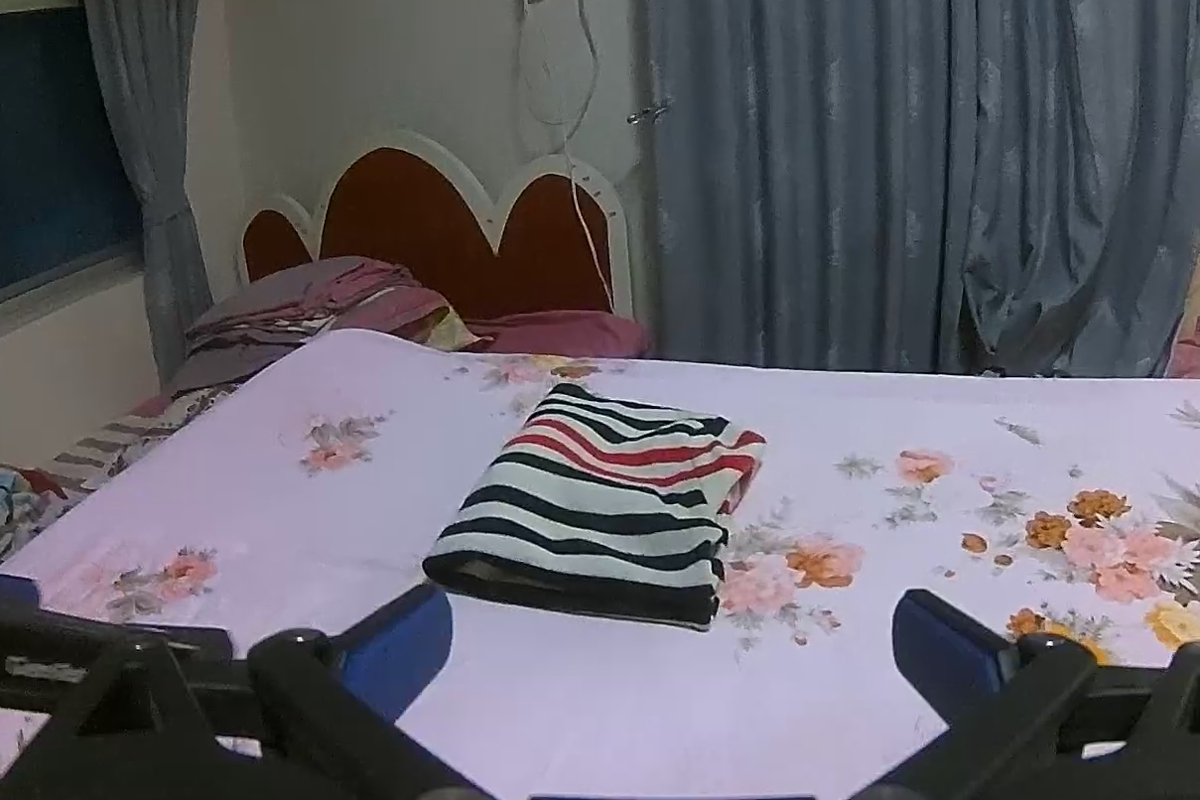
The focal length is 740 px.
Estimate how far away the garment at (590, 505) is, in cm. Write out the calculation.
Physical size ≈ 19.2 cm
Edges: (478, 479), (727, 538)
Size in pixels = √((727 − 478)² + (538 − 479)²) = 256 px
Depth = focal length × physical size ÷ size in pixels = 740 × 19.2 ÷ 256 = 55.5 cm
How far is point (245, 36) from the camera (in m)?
1.935
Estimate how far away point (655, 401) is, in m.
0.786
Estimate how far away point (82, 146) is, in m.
1.523
